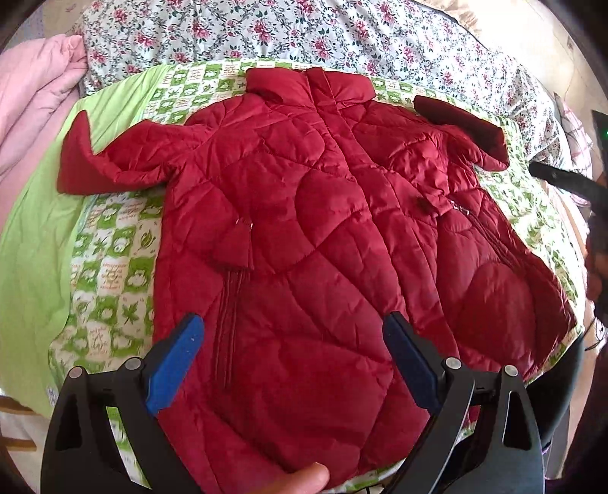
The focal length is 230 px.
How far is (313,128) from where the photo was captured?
317 millimetres

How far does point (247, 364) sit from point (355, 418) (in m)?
0.096

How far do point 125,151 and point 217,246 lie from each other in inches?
9.02

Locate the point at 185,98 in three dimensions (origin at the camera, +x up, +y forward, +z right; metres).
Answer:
(0.317, 0.384, -0.228)

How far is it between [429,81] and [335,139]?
0.470 m

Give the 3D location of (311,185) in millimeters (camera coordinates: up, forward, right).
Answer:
(71, 256, 20)

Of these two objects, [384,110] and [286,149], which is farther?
[384,110]

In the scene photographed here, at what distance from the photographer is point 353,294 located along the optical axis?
0.202 metres

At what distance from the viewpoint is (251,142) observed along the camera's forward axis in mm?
281

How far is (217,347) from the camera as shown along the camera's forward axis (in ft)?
0.551

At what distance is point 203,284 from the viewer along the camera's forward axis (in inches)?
7.58

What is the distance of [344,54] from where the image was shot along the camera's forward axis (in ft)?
1.352

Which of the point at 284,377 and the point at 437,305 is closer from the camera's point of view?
the point at 284,377

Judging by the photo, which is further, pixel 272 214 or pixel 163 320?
pixel 272 214

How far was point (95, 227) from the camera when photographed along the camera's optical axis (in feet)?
0.795

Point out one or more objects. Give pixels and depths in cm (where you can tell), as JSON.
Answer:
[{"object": "green-and-white patterned blanket", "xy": [110, 266], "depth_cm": 22.1}, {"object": "floral quilt", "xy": [304, 34]}, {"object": "red quilted jacket", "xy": [304, 236], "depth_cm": 22.7}, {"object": "pink duvet", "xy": [34, 102]}]

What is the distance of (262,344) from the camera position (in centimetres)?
17.3

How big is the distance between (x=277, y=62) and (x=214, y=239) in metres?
0.464
